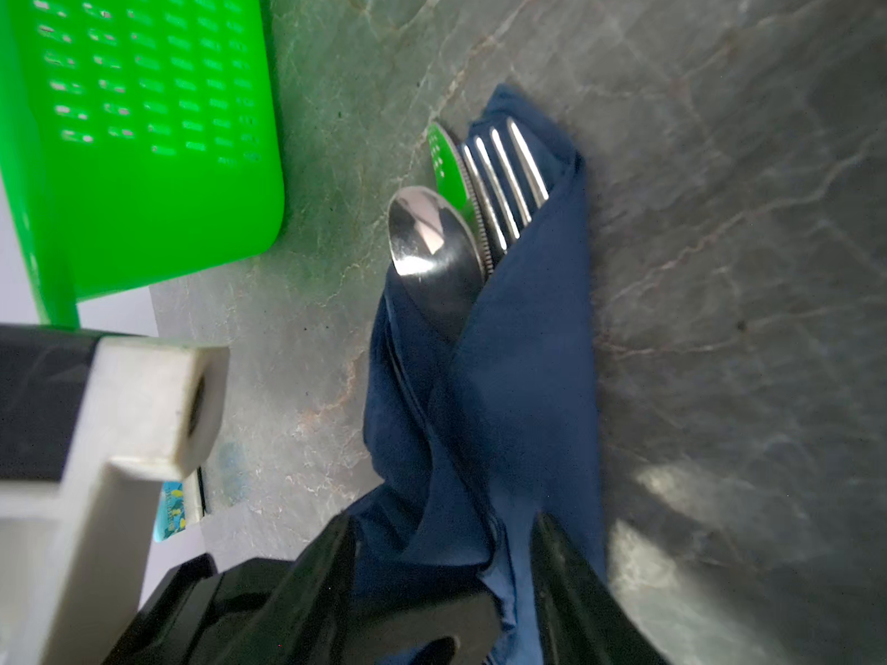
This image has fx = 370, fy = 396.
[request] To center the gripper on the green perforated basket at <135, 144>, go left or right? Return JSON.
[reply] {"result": "left"}
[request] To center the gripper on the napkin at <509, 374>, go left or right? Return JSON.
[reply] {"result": "right"}
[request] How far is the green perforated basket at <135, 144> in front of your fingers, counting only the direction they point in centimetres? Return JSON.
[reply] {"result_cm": 8.8}
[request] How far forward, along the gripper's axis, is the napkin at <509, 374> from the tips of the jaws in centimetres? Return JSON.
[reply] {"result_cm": 2.1}
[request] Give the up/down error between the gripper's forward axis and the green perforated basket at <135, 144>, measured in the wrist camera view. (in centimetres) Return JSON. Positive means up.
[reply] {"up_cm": 8.0}
